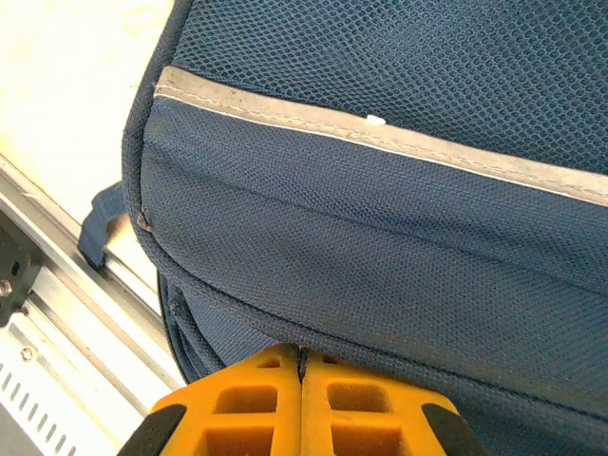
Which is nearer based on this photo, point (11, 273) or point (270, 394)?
point (270, 394)

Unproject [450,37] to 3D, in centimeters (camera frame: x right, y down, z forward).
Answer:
(4.0, -5.2, 10.2)

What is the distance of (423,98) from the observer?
10.4 cm

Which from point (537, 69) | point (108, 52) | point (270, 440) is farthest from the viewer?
point (108, 52)

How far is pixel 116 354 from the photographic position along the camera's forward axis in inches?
9.55

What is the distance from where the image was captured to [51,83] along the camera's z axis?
0.258m

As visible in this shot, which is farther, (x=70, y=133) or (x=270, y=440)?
(x=70, y=133)

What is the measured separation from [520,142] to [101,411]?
286 millimetres

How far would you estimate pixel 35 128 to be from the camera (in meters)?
0.264

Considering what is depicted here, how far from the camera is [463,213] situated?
3.81 inches

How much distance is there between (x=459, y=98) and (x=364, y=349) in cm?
7.1

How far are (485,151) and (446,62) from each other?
0.027 meters

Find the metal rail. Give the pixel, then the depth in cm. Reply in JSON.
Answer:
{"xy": [57, 308], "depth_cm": 25.9}

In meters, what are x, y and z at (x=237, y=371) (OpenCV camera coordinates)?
(-0.014, 0.029, 0.075)

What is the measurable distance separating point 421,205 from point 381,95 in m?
0.035

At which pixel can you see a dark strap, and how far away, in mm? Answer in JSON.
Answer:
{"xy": [95, 226], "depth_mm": 243}

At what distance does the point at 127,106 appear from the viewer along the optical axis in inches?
9.28

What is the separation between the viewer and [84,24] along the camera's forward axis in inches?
9.75

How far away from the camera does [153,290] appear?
233mm
